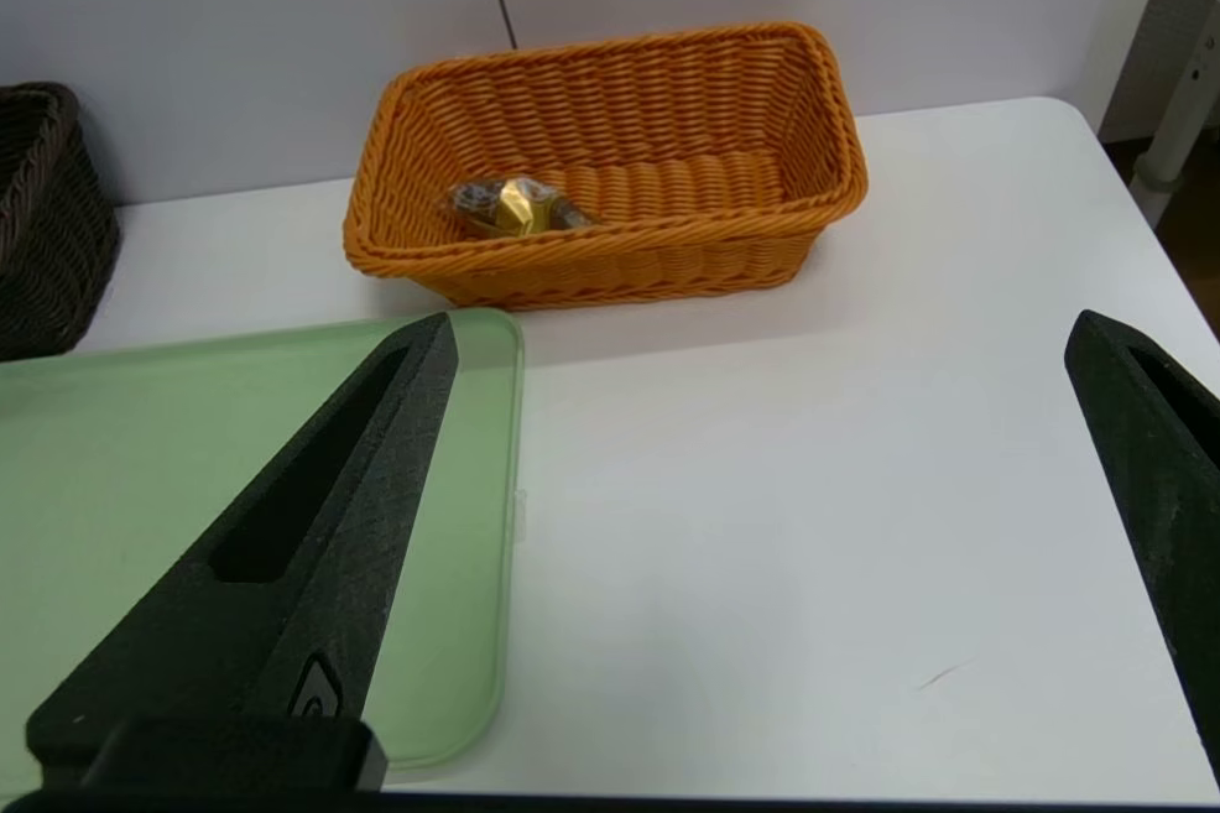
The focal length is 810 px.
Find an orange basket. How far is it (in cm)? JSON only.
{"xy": [686, 128], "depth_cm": 56.6}
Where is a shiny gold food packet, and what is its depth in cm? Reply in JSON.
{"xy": [515, 208], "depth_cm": 51.4}
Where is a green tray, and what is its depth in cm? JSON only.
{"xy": [81, 458], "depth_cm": 47.5}
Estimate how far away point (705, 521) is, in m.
0.416
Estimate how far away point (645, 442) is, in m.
0.447
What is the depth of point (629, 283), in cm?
49.2
